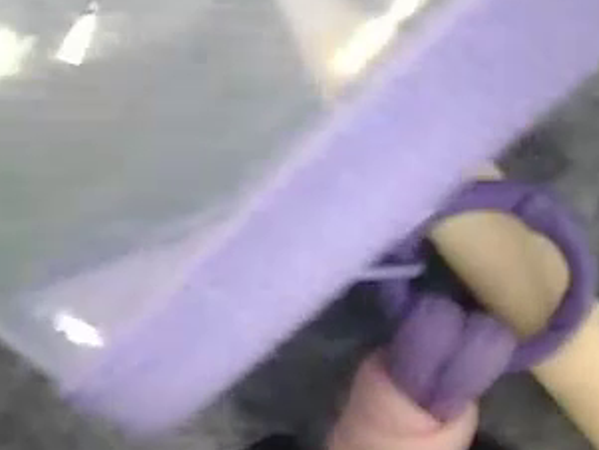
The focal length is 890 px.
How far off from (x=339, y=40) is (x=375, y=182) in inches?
1.16

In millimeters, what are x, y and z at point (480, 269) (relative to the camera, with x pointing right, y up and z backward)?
(18, -4, -87)

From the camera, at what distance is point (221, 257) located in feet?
0.234

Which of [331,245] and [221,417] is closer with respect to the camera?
[331,245]

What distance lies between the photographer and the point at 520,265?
0.284 feet

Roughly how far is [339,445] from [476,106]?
4.7 centimetres

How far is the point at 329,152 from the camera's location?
0.069m

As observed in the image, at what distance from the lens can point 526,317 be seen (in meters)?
0.088

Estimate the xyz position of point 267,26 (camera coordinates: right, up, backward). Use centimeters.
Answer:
(-0.3, 2.0, -9.5)

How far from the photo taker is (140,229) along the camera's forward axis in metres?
0.103

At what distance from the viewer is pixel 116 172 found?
0.101m

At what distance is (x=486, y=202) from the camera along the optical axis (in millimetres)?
83

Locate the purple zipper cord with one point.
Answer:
(397, 441)

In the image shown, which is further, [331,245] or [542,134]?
[542,134]

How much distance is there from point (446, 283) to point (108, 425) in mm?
47

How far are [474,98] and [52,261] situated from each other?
0.057m

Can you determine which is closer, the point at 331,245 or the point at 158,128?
the point at 331,245

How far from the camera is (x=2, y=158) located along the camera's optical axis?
0.102 m
